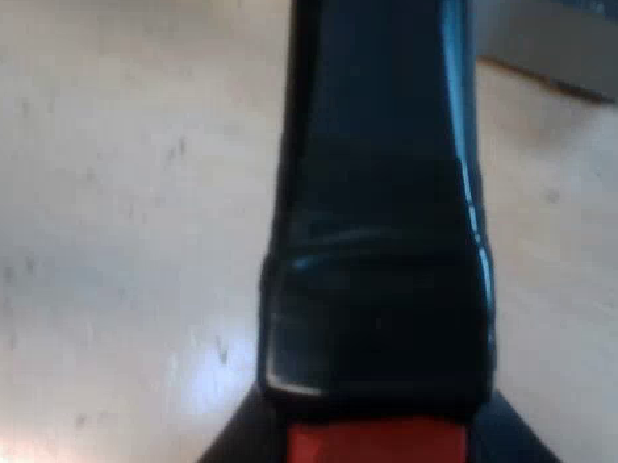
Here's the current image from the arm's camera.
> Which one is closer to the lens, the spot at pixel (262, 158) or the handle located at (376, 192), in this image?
handle located at (376, 192)
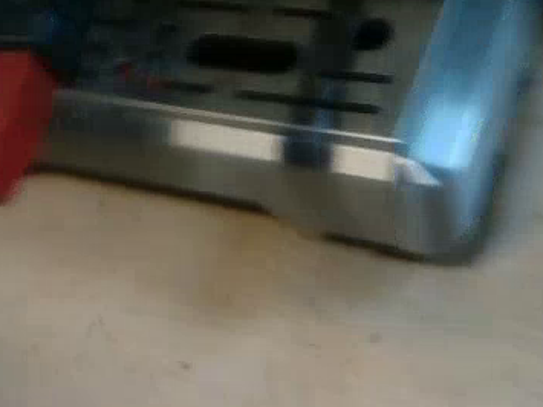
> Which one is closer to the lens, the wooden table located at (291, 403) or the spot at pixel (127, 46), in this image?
wooden table located at (291, 403)
